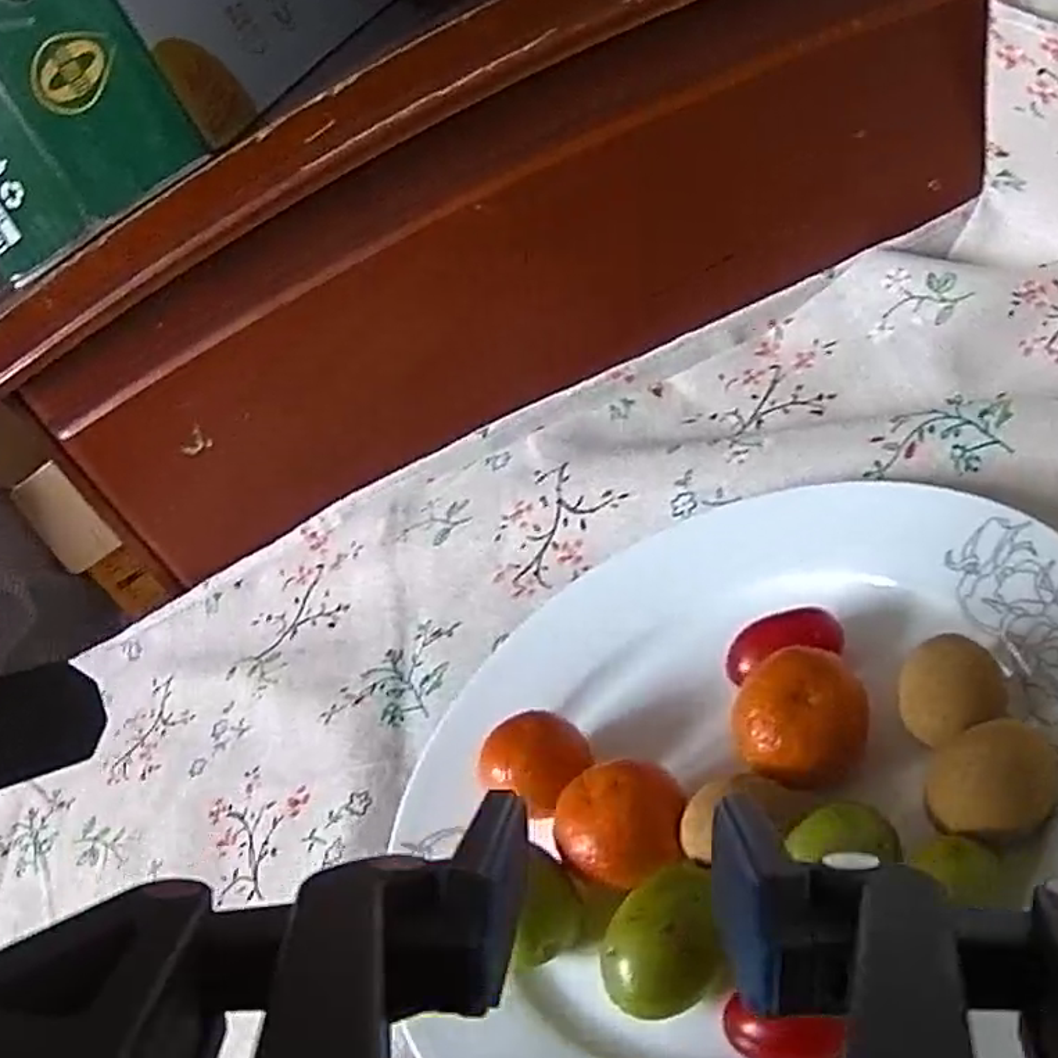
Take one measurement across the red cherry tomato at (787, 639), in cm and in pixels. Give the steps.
Real size: about 3.1 cm
Opposite edges: (726, 657), (839, 624)
Size in pixels = sqrt((839 - 726)^2 + (657 - 624)^2) = 118 px
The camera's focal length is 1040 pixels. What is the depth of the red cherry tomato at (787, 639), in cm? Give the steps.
Depth = focal length * real size / size in pixels = 1040 * 3.1 / 118 = 27.3 cm
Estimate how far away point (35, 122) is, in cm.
30.8
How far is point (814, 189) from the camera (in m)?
0.365
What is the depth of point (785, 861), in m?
0.107
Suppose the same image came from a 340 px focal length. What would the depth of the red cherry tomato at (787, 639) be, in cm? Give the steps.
Depth = focal length * real size / size in pixels = 340 * 3.1 / 118 = 8.9 cm
